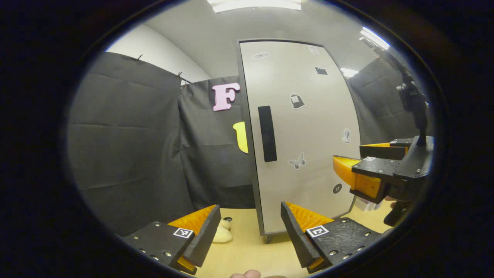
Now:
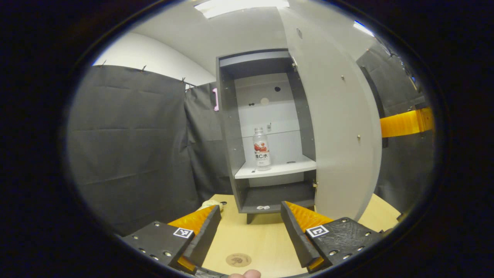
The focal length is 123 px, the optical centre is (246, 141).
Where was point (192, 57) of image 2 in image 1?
[189, 54]
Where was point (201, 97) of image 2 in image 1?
[198, 94]
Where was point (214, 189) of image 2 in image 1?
[212, 201]
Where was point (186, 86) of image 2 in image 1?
[182, 82]
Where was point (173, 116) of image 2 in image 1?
[165, 114]
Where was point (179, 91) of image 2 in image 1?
[174, 86]
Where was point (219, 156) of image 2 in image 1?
[218, 164]
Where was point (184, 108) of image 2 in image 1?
[178, 106]
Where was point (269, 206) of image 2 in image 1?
hidden
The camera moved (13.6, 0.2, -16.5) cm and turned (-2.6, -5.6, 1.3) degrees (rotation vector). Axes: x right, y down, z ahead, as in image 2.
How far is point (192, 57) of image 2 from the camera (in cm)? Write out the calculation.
Same point in image 1: (189, 54)
Lens distortion: too large to triangulate
Depth ≈ 190.8 cm
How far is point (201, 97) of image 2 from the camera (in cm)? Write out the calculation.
Same point in image 1: (198, 94)
Lens distortion: too large to triangulate
Depth ≈ 131.7 cm
